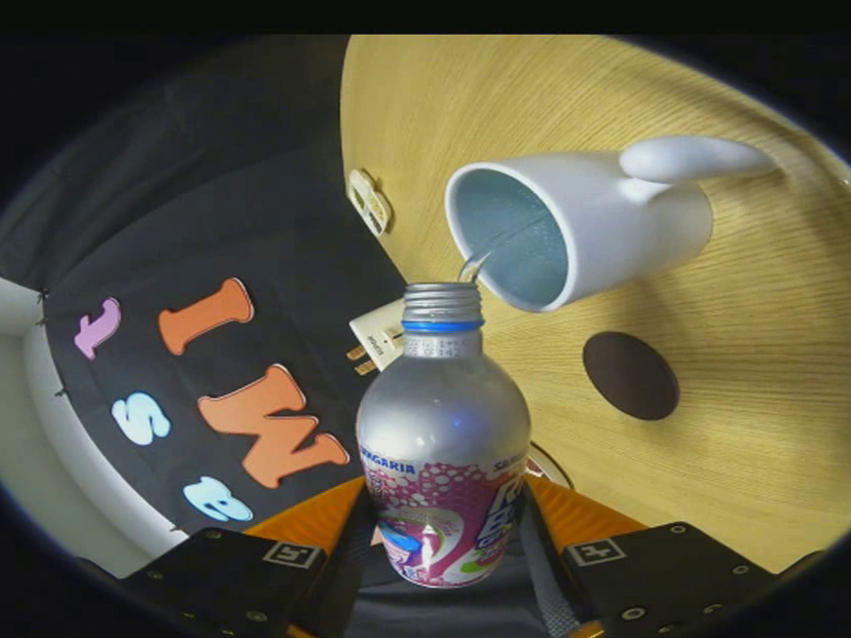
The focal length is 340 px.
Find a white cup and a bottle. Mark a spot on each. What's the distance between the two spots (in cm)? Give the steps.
White cup: at (612, 207), depth ~ 7.0 cm
Bottle: at (442, 409), depth ~ 9.7 cm
Difference across the image ~ 7.6 cm
Depth difference = 9.7 - 7.0 = 2.7 cm
Total distance = sqrt(difference across the image**2 + depth difference**2) = sqrt(7.6**2 + 2.7**2) = 8.1 cm
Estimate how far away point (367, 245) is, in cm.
66.8
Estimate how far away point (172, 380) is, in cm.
61.1
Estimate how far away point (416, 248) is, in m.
0.38
